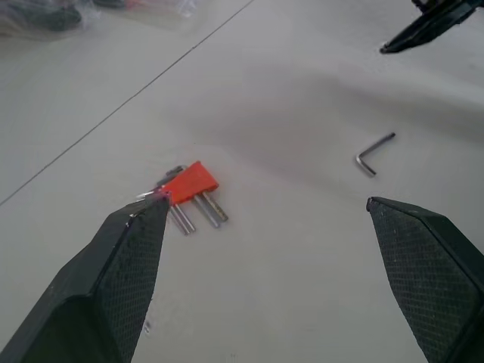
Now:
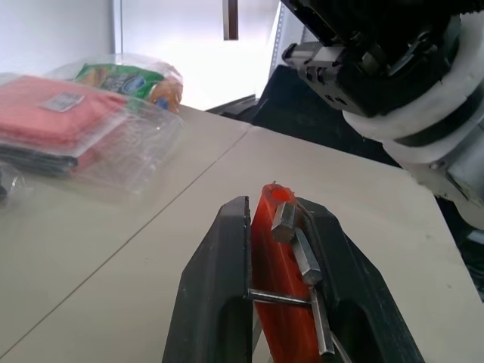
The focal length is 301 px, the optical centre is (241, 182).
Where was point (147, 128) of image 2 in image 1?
out of view
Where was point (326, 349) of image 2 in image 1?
on the gripper
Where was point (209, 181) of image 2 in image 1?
[253, 8]
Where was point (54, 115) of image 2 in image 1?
out of view
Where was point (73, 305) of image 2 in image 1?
[150, 91]
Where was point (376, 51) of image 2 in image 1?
moved
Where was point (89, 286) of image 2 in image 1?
[159, 81]
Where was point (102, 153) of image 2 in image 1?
out of view
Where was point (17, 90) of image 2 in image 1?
out of view
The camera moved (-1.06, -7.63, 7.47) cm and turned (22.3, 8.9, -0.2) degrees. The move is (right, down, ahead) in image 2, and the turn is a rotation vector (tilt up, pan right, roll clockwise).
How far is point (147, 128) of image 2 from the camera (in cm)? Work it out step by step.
Match in image 1: out of view, so can't triangulate
Estimated depth ≈ 49.9 cm
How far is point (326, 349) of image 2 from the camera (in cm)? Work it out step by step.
Match in image 1: it moves with the camera, so can't triangulate
Estimated depth ≈ 5.7 cm
